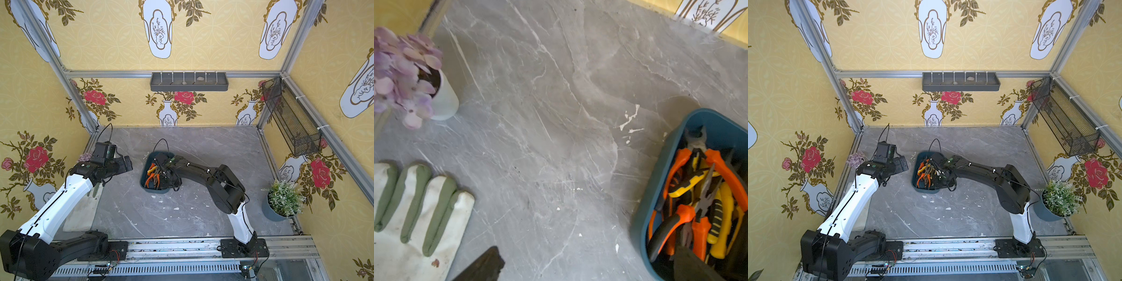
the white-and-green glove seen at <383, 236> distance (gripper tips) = 29.4 centimetres
